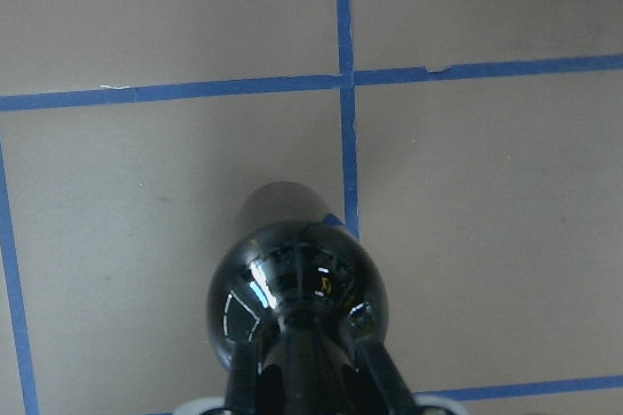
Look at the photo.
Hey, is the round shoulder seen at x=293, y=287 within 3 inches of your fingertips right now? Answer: yes
